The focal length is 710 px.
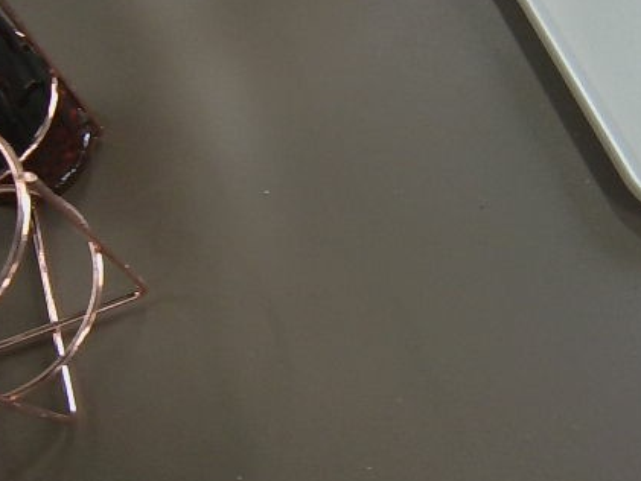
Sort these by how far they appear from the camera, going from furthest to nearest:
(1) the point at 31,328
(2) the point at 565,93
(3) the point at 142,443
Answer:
(2) the point at 565,93 → (1) the point at 31,328 → (3) the point at 142,443

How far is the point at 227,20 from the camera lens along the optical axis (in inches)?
14.81

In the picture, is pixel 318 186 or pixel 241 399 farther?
pixel 318 186

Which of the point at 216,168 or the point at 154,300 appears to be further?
the point at 216,168

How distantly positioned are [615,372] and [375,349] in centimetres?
9.9

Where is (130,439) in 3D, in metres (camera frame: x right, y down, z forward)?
(-0.080, 0.084, 0.301)

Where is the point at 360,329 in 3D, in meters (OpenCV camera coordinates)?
(0.017, 0.039, 0.310)

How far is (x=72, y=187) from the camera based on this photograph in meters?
0.347

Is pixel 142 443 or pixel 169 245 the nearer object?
pixel 142 443

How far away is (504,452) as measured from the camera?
287 millimetres

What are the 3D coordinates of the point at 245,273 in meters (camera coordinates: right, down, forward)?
(-0.034, 0.015, 0.324)

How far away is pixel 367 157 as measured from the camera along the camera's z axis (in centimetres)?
34.0

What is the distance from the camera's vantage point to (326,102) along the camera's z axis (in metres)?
0.353

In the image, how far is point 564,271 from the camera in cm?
31.2

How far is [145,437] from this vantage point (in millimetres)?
301

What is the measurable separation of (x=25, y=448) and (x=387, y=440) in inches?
6.03

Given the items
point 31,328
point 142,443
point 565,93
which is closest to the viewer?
point 142,443

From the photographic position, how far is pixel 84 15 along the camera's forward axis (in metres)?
0.385

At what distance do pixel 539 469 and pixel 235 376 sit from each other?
0.130 metres

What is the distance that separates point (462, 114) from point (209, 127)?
0.411ft

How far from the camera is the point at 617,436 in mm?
285

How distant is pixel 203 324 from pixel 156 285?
3.0 centimetres
